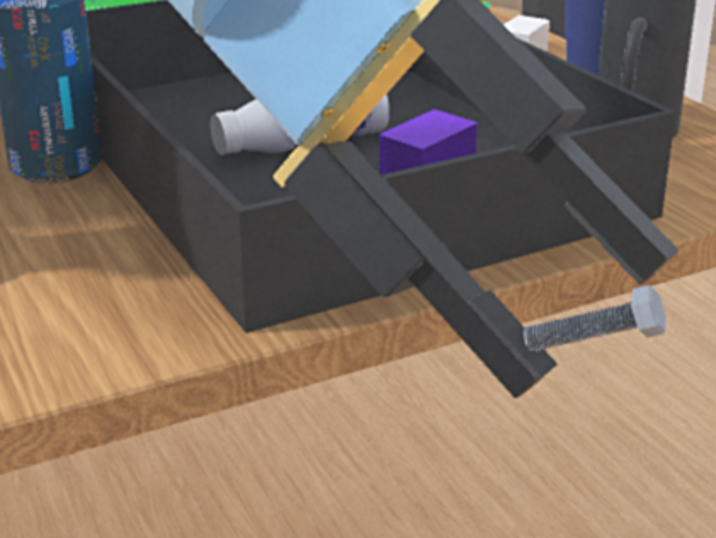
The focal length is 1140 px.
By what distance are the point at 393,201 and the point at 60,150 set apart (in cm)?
41.4

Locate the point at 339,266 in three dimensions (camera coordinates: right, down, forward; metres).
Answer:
(-0.011, -0.001, 0.644)

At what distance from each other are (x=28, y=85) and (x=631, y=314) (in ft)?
1.650

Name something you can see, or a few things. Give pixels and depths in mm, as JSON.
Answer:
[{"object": "mug", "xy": [648, 36], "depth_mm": 826}, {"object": "bolt", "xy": [602, 322], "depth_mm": 407}, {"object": "jar", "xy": [43, 67], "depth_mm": 760}]

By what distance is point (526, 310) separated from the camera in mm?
691

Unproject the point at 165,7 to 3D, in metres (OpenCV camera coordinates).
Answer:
(-0.160, -0.218, 0.944)

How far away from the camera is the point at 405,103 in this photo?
3.063 feet

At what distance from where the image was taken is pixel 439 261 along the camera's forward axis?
43.3cm

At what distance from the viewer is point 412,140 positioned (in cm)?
73.4

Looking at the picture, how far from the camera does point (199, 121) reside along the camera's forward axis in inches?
35.39

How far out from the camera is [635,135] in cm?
71.1

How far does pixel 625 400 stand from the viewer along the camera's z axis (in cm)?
185.3

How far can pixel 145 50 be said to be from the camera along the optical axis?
0.952m

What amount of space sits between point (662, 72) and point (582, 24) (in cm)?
9.8
